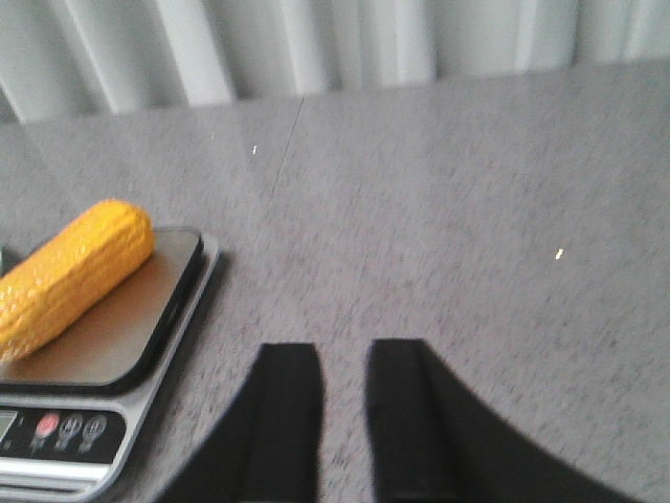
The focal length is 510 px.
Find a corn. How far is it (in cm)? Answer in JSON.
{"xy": [106, 243], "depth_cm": 32.9}
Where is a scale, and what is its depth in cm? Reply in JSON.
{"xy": [75, 400], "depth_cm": 29.8}
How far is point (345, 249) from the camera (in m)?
0.406
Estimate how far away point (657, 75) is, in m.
0.563
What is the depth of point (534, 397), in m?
0.287
